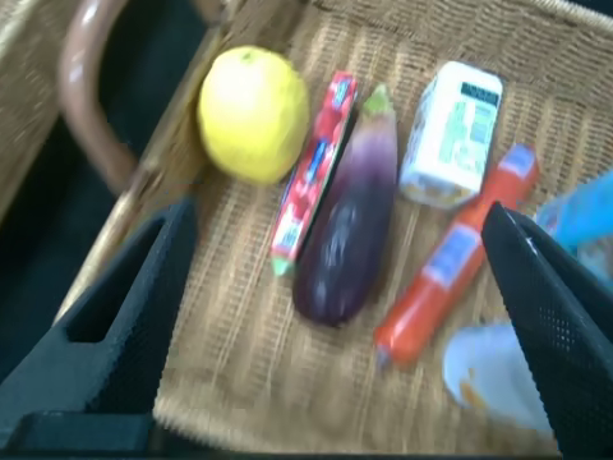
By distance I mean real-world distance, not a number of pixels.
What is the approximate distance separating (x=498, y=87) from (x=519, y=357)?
16.8 cm

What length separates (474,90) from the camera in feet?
0.84

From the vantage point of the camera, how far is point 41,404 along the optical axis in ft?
0.22

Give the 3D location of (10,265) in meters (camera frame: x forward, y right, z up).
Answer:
(0.254, -0.182, -0.022)

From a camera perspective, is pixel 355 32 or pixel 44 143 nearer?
pixel 44 143

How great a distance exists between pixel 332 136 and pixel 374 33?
0.399 ft

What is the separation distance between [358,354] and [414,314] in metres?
0.04

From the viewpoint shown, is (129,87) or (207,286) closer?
(207,286)

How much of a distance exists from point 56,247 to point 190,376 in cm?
11.8

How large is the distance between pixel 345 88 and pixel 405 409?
0.662 ft

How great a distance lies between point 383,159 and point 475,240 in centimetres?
7.4

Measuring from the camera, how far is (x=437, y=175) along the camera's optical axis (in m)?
0.24

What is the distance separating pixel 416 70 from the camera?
311mm

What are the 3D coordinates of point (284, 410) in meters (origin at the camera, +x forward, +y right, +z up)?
(0.238, -0.013, -0.104)

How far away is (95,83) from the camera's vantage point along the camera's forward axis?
166 mm

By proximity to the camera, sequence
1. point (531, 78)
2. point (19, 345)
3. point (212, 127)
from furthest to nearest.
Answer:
point (531, 78), point (19, 345), point (212, 127)

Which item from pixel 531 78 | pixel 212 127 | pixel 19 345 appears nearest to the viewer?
pixel 212 127

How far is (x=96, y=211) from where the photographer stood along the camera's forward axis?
268mm

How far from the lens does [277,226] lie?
24.1 centimetres

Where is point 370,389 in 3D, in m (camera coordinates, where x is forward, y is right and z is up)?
(0.248, 0.039, -0.096)

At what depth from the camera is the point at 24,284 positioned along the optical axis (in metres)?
0.25

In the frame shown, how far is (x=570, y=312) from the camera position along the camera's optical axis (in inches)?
3.42

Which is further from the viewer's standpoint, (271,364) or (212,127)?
(271,364)
